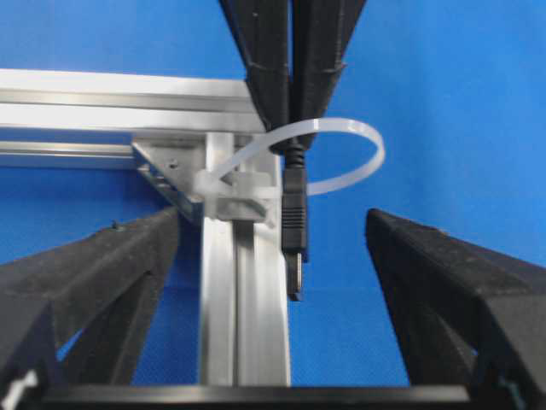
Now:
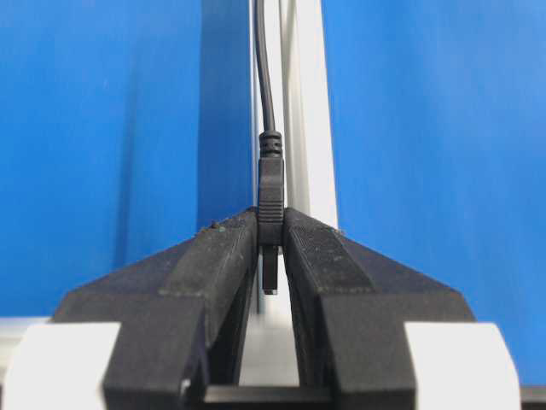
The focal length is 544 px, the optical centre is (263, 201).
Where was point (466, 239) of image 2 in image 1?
out of view
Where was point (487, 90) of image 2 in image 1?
out of view
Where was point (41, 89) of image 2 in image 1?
out of view
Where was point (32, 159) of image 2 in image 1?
out of view
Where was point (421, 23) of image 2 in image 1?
out of view
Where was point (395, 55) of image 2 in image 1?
out of view
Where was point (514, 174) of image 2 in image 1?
out of view
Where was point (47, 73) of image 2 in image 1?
out of view
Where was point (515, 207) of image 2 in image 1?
out of view
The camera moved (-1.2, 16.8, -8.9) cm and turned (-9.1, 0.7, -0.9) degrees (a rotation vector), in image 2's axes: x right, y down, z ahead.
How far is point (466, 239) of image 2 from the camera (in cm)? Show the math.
Match in image 1: out of view, so can't triangulate
Depth by eye ~ 22.7 cm
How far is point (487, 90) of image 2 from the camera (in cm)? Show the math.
Match in image 1: out of view, so can't triangulate
Depth by eye ~ 26.0 cm
